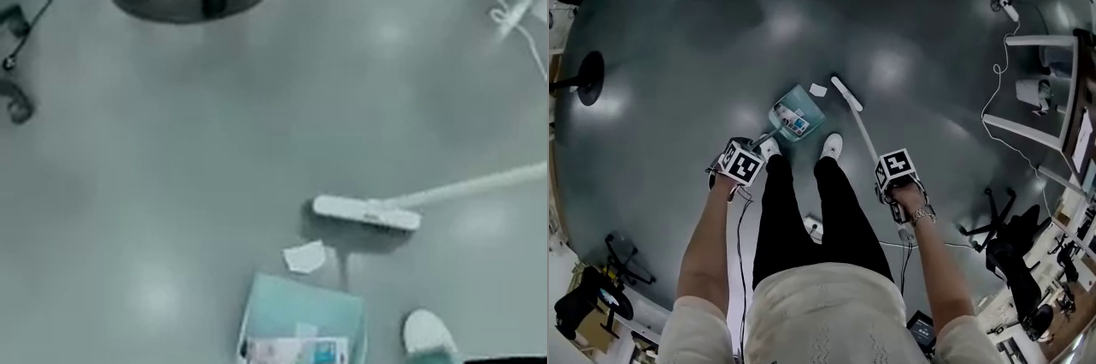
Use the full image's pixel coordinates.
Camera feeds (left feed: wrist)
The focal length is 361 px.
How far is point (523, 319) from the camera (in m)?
0.850
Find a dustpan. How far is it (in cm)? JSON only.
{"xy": [298, 340], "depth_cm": 71.4}
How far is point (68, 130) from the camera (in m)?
0.787
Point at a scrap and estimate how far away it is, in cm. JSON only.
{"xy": [308, 259], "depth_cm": 79.3}
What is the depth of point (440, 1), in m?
1.291
